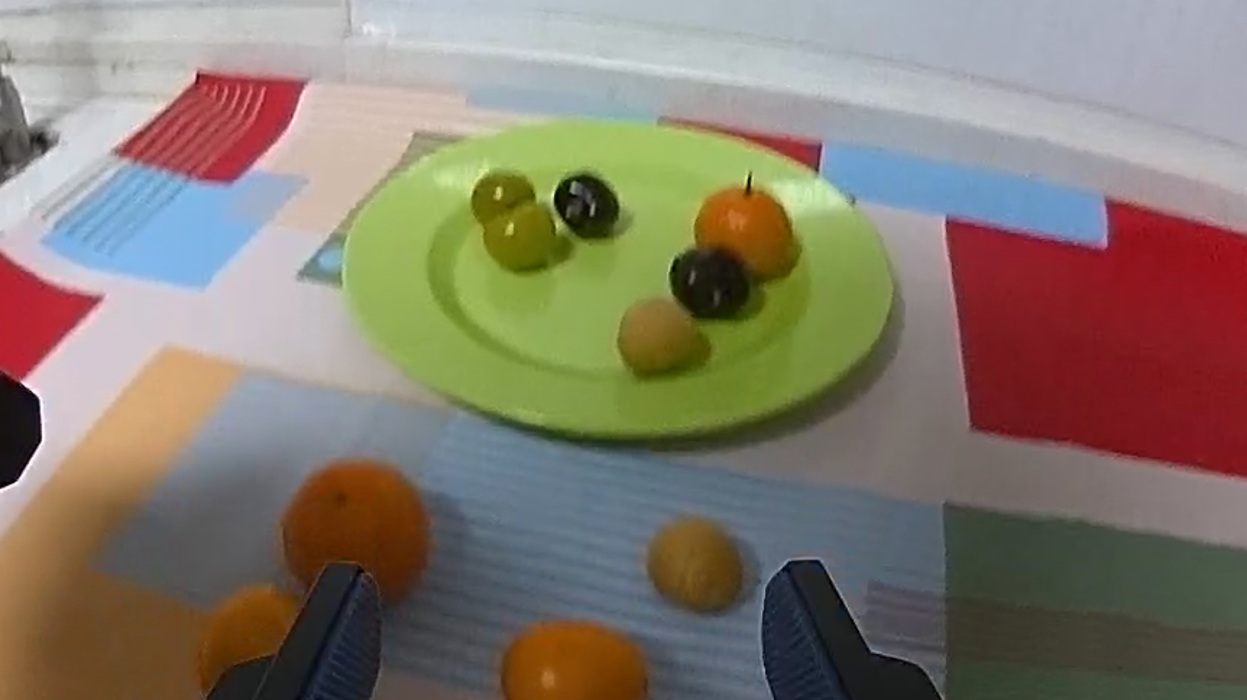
the on-screen vertical direction for getting the green plate @ (522, 347) to the small yellow fruit @ (690, 557) is down
the green fruit @ (522, 243) is the destination; in depth from the camera, the small yellow fruit @ (690, 557) goes farther
The small yellow fruit @ (690, 557) is the target; the vertical direction the green fruit @ (522, 243) needs to travel in the image is down.
